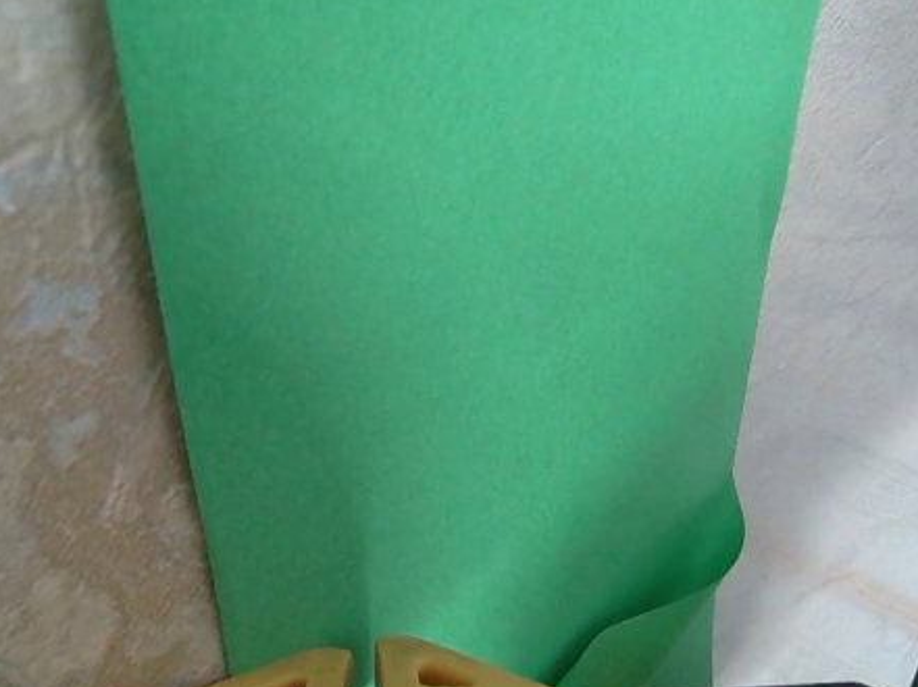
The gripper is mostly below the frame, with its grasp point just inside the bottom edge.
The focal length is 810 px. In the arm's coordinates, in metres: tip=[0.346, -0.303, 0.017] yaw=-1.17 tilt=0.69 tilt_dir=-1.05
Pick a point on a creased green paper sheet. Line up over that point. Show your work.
Creased green paper sheet: at (465, 132)
Spot straight below the gripper: (352, 672)
Error right in the picture ≈ 0.010 m
Error up in the picture ≈ 0.060 m
Picture right, in the arm's axes = (cos(yaw), sin(yaw)) = (cos(-1.17), sin(-1.17)) = (0.390, -0.921)
Picture up, in the arm's axes = (-sin(yaw), cos(yaw)) = (0.921, 0.390)
Move = error right × picture right + error up × picture up = 0.010 × (0.390, -0.921) + 0.060 × (0.921, 0.390) = (0.059, 0.014) m
Goal = tip + move = (0.346, -0.303) + (0.059, 0.014) = (0.405, -0.289) m
Distance to move = √(0.059² + 0.014²) = 0.061 m
Lined up before the move (within 0.02 m)? 0.061 ≥ 0.02, so no
